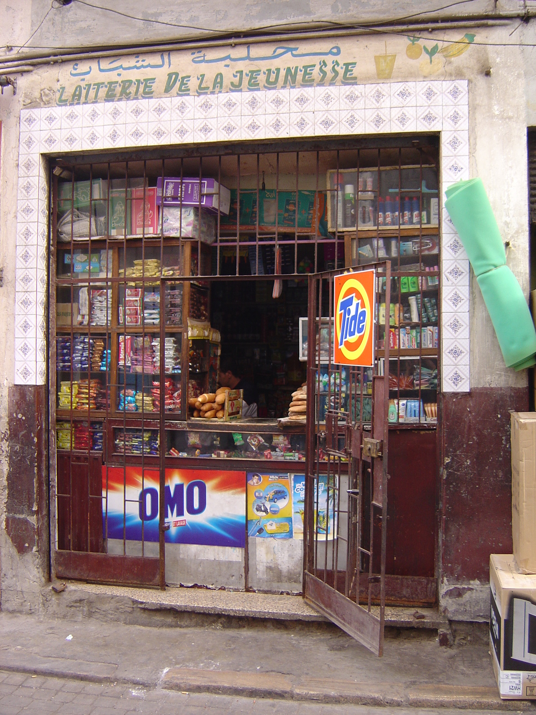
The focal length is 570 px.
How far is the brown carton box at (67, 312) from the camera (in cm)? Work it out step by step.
Edges: (67, 302), (67, 325)
Actual size ≈ 20.8 cm
Size in the image = 325 - 302 = 23 px
Distance = focal length * actual size / size in the image = 570 * 20.8 / 23 = 515.5 cm
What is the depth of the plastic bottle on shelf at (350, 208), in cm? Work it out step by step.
Edges: (349, 183), (349, 227)
Actual size ≈ 35.8 cm
Size in the image = 227 - 183 = 44 px
Distance = focal length * actual size / size in the image = 570 * 35.8 / 44 = 463.8 cm
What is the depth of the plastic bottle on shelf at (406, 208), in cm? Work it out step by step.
Edges: (407, 195), (407, 224)
Actual size ≈ 23.2 cm
Size in the image = 224 - 195 = 29 px
Distance = focal length * actual size / size in the image = 570 * 23.2 / 29 = 456.0 cm
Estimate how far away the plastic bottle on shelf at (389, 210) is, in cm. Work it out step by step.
Edges: (387, 195), (389, 225)
Actual size ≈ 24.5 cm
Size in the image = sqrt((389 - 387)^2 + (225 - 195)^2) = 30 px
Distance = focal length * actual size / size in the image = 570 * 24.5 / 30 = 465.5 cm
